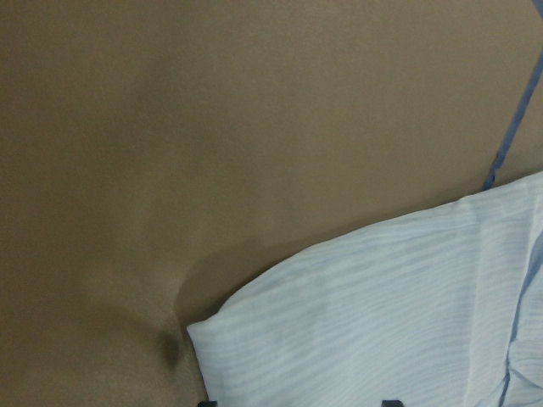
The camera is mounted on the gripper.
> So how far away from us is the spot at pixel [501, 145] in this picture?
247 millimeters
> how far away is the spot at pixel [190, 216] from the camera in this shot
150 millimeters
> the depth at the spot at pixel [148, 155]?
138 millimeters
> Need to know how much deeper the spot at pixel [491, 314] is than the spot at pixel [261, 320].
104 millimeters
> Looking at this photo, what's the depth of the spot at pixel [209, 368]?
152 millimeters
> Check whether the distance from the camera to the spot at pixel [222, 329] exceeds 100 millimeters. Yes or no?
Yes
